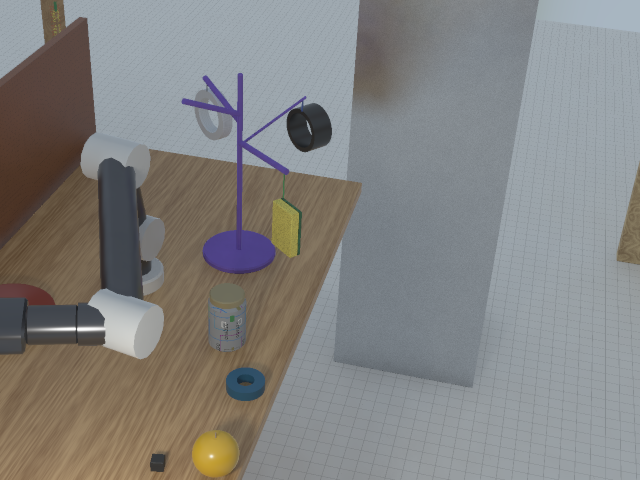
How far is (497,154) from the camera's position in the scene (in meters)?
2.64

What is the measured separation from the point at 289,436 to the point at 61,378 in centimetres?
113.6

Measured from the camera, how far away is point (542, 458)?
2.83 m

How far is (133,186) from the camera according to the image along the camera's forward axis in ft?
5.99

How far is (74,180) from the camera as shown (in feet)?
7.99

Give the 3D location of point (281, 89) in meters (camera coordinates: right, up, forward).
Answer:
(-0.184, 0.719, 4.828)

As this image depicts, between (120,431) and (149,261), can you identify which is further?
(149,261)

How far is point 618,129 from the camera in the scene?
4639 mm

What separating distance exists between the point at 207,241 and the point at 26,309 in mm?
688

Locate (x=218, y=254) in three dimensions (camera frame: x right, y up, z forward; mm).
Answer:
(-218, -31, 2171)

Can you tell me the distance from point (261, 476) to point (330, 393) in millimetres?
393

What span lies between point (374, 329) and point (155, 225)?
1178 millimetres

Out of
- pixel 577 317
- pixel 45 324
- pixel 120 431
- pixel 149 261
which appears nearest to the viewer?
pixel 45 324

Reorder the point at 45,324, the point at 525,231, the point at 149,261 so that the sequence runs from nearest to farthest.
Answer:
1. the point at 45,324
2. the point at 149,261
3. the point at 525,231

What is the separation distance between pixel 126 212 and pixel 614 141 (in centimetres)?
325.9

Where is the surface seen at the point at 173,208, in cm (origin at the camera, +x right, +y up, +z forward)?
(-34.0, 7.3, 234.8)

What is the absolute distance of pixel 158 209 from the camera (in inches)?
92.18

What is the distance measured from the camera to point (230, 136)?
439.2cm

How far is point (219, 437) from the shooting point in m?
1.63

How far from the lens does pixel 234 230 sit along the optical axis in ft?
7.40

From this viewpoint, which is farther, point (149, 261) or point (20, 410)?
point (149, 261)

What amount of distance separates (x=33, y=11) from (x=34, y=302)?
12.834 ft

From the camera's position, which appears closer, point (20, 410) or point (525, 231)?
point (20, 410)
